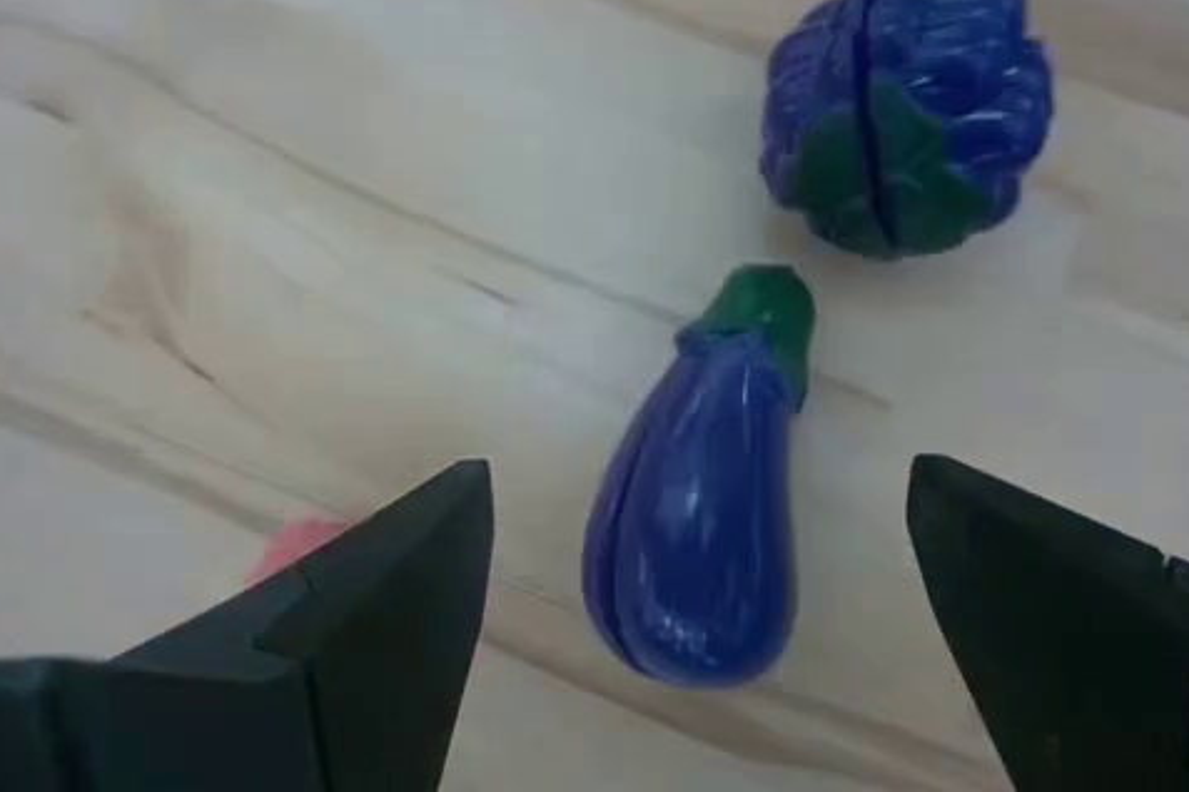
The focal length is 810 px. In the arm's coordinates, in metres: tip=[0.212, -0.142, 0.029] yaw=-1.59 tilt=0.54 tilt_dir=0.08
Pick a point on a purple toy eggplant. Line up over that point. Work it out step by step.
Purple toy eggplant: at (686, 539)
Where the gripper would land: (701, 491)
Error right in the picture ~ -0.002 m
Error up in the picture ~ -0.007 m
Picture right, in the arm's axes = (cos(yaw), sin(yaw)) = (cos(-1.59), sin(-1.59)) = (-0.019, -1.000)
Picture up, in the arm's axes = (-sin(yaw), cos(yaw)) = (1.000, -0.019)
Move = error right * picture right + error up * picture up = -0.002 * (-0.019, -1.000) + (-0.007) * (1.000, -0.019) = (-0.007, 0.002) m
Goal = tip + move = (0.212, -0.142) + (-0.007, 0.002) = (0.205, -0.140) m
Distance to move = sqrt((-0.007)**2 + 0.002**2) = 0.007 m
Lined up before the move (within 0.02 m)? 0.007 < 0.02, so yes
